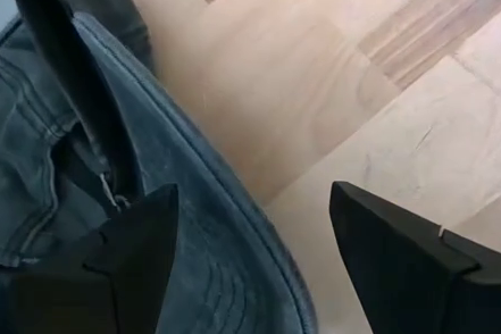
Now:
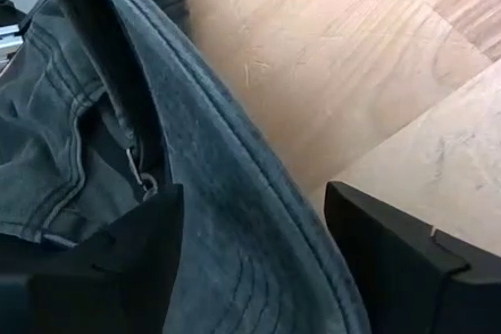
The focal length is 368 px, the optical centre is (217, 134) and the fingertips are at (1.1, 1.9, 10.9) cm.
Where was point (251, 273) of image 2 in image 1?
[219, 276]
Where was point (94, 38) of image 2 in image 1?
[69, 75]
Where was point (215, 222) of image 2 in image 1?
[186, 234]
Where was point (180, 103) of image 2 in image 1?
[153, 136]
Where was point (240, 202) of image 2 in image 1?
[208, 217]
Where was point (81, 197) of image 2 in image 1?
[55, 220]
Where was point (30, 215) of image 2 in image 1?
[7, 241]
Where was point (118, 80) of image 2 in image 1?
[91, 110]
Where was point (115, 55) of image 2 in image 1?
[89, 93]
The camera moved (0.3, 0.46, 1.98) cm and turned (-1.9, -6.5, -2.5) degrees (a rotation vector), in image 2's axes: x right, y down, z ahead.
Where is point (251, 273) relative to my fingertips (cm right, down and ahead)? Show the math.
Match in image 1: (219, 276)
Lens distortion: small
With the camera's turn undone = (219, 276) rotated by (1.9, 6.5, 2.5) degrees = (255, 264)
Parallax in y = 264 - 273 = -9 px, too small to triangulate
Depth by eye: about 10.8 cm
Right of the camera = (x - centre x) * depth / focal length = (251 - 217) * 10.8 / 368 = 1.0 cm
Down from the camera = (y - centre y) * depth / focal length = (273 - 134) * 10.8 / 368 = 4.1 cm
Offset = (right, down, depth) - fingertips = (1.0, 4.1, 10.8) - (1.1, 1.9, 10.9) = (-0.1, 2.2, -0.1) cm
Is that point where the fingertips would close? no
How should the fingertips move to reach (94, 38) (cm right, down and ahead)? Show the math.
Match in image 1: (69, 75)
Lens distortion: small
With the camera's turn undone = (69, 75) rotated by (1.9, 6.5, 2.5) degrees = (118, 60)
Parallax in x = 118 - 94 = 24 px
Pixels from centre = 118 - 217 = -99 px
Depth = (focal length * move right - pixels from centre * move ahead) / parallax = (368 * 0.3 - (-99) * 1.98) / 24 = (110.4 - (-196.02)) / 24 = 306.42 / 24 = 12.8 cm
Right of the camera = (x - centre x) * depth / focal length = (94 - 217) * 12.8 / 368 = -4.3 cm
Down from the camera = (y - centre y) * depth / focal length = (38 - 134) * 12.8 / 368 = -3.3 cm
Offset = (right, down, depth) - fingertips = (-4.3, -3.3, 12.8) - (1.1, 1.9, 10.9) = (-5.4, -5.2, 1.9) cm
Is that point where the fingertips would close? no
